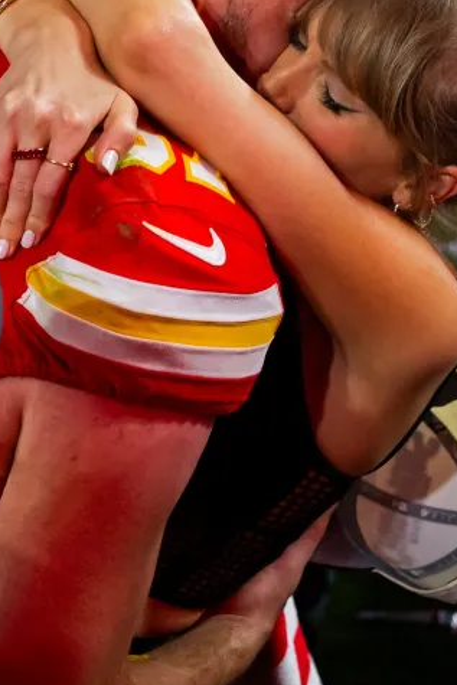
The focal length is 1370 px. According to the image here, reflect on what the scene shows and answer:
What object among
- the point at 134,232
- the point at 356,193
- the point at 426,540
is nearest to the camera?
the point at 134,232

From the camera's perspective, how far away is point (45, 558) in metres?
1.17

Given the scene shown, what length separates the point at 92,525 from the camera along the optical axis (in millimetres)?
1163

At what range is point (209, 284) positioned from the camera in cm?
115

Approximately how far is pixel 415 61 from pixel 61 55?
1.11ft

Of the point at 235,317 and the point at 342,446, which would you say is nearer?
the point at 235,317

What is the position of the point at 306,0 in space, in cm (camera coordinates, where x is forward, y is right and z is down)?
(146, 8, -37)

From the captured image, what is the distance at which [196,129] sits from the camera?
1.27 m

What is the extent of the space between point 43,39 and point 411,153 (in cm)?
38

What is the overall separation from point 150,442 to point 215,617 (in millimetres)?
465

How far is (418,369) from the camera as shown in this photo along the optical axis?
136 centimetres

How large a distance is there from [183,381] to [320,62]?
41 centimetres

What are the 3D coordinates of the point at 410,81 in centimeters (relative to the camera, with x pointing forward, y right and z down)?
(131, 17, -25)

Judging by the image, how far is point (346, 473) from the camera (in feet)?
4.86

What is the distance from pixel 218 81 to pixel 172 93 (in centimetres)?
5

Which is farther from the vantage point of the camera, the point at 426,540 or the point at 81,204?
the point at 426,540

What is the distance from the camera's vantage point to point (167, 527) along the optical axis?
1453mm

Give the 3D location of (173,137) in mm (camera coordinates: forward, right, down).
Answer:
(1290, -52, -194)

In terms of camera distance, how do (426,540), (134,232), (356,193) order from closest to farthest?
(134,232) < (356,193) < (426,540)

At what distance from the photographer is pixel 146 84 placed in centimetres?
129

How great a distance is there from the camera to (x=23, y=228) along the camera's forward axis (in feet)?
4.02

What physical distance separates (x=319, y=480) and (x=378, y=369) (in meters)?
0.19
